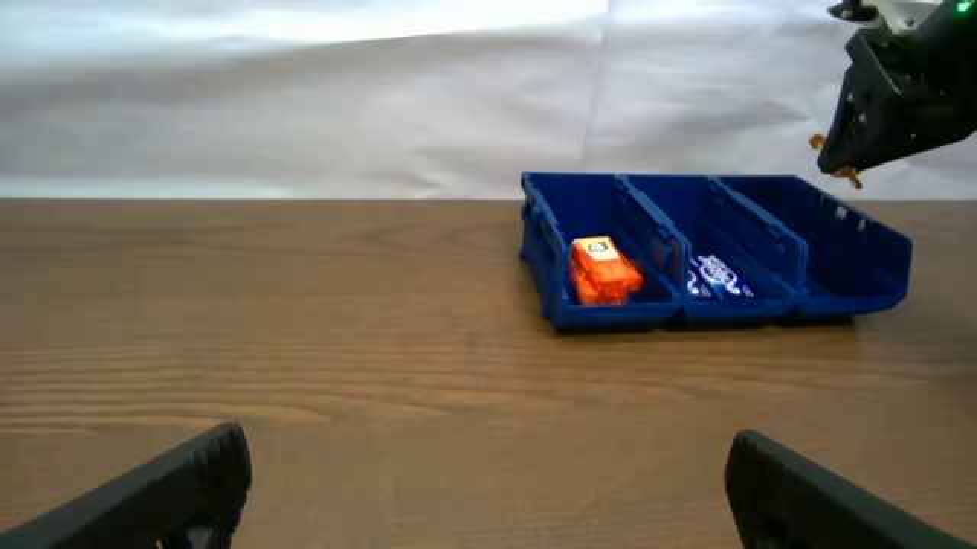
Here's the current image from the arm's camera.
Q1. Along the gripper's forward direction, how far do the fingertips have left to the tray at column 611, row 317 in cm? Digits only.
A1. 26.0

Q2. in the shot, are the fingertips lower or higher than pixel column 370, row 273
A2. lower

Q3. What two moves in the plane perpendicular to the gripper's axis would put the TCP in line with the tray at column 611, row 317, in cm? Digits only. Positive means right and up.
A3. [+8.6, -12.4]

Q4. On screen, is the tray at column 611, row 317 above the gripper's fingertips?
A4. yes

